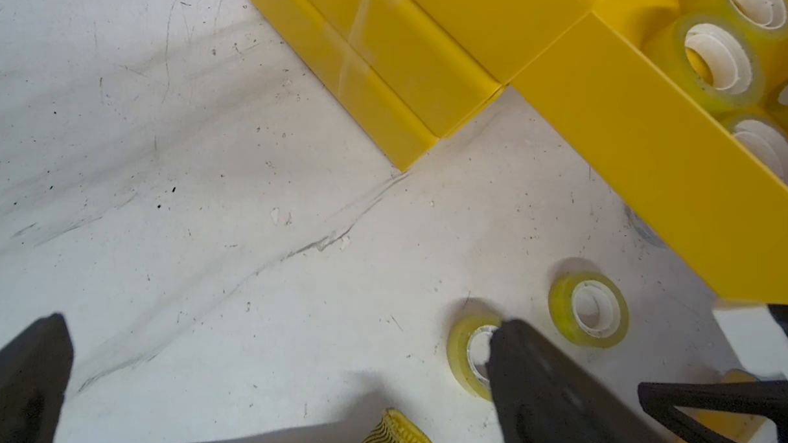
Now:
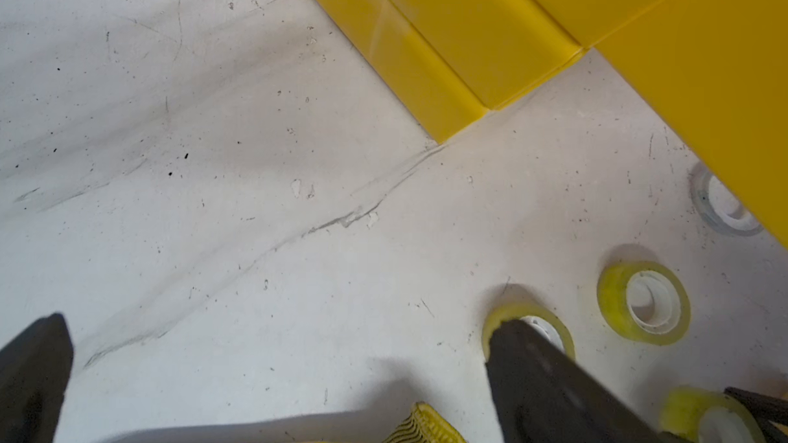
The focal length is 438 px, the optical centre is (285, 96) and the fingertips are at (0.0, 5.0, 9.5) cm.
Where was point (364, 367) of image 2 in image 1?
[340, 380]
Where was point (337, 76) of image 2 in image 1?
[310, 113]
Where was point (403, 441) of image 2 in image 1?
out of view
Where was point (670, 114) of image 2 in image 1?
[573, 139]
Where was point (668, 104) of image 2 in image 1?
[571, 130]
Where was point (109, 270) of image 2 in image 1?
[101, 298]
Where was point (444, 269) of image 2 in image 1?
[410, 287]
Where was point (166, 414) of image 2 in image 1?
[156, 434]
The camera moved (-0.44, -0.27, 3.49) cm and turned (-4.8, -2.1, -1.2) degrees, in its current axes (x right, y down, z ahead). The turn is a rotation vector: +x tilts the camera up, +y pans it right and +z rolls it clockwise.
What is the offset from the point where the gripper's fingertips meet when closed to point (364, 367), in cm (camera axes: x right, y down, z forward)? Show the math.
Same point in image 1: (340, 380)
Lens distortion: small
With the camera's turn undone = (340, 380) rotated by (4.8, 2.1, 1.2) degrees = (348, 333)
Parallax in y = 333 − 367 = -34 px
Pixels from centre = 333 − 96 = 237 px
Depth = (focal length × move down − pixels from centre × move ahead) ÷ parallax = (438 × (-0.27) − 237 × 3.49) ÷ (-34) = (-118.26 − 827.13) ÷ (-34) = -945.39 ÷ (-34) = 27.8 cm
Right of the camera ≈ 5.1 cm
Down from the camera ≈ 16.1 cm
From the fingertips = (right, down, depth) − fingertips = (5.1, 16.1, 27.8) − (0.0, 5.0, 9.5) = (5.1, 11.1, 18.3) cm
Is that point where the fingertips would close? no
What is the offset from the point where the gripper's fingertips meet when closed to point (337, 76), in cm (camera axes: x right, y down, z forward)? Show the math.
Same point in image 1: (310, 113)
Lens distortion: small, but non-square pixels can throw off triangulation
Depth by eye ≈ 33.3 cm
Right of the camera = (x − centre x) × depth ÷ focal length = (337 − 285) × 33.3 ÷ 438 = 4.0 cm
Down from the camera = (y − centre y) × depth ÷ focal length = (76 − 96) × 33.3 ÷ 438 = -1.5 cm
From the fingertips = (right, down, depth) − fingertips = (4.0, -1.5, 33.3) − (0.0, 5.0, 9.5) = (4.0, -6.5, 23.8) cm
Is that point where the fingertips would close? no
